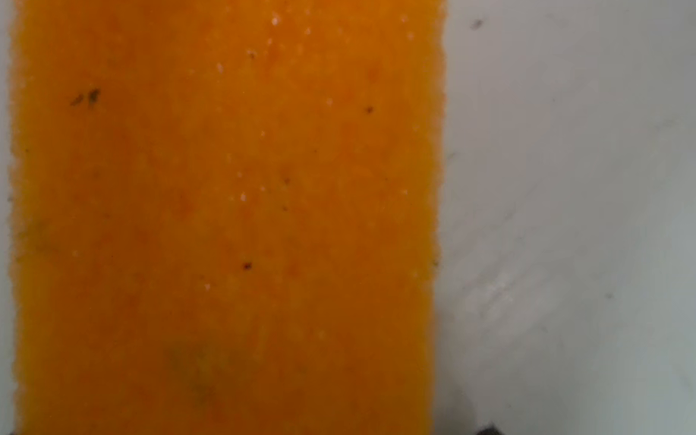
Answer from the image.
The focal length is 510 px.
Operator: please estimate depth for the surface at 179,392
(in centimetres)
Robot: About 8.1 centimetres from the camera.
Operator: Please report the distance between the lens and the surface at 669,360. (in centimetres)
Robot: Roughly 11.1 centimetres.
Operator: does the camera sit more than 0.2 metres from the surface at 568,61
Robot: No
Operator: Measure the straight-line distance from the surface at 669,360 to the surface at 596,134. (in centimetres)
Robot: ~4.2 centimetres
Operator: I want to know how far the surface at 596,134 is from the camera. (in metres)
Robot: The depth is 0.103 metres.
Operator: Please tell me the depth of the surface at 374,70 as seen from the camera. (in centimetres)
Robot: Maybe 7.8 centimetres.
